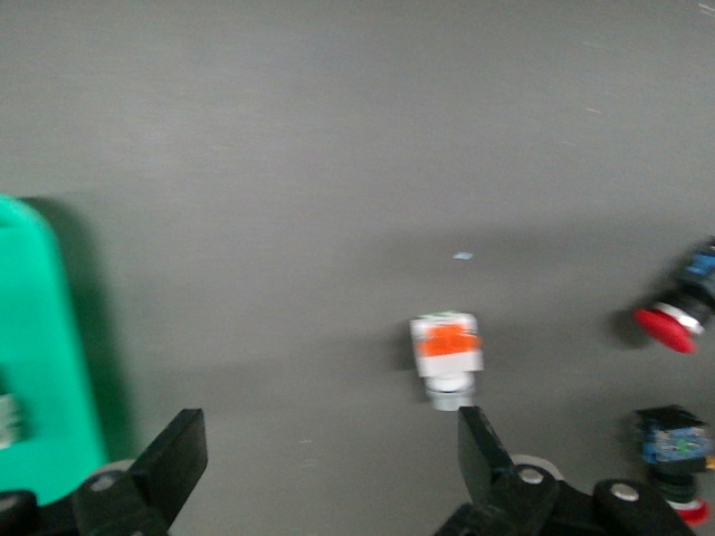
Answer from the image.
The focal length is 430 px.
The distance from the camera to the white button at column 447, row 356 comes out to 0.287m.
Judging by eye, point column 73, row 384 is 0.289m from the camera.
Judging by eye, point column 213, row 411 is 0.328m from the camera.
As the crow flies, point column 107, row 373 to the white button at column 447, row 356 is 0.249m.
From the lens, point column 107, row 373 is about 0.320m away.
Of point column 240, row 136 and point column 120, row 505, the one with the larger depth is point column 240, row 136.
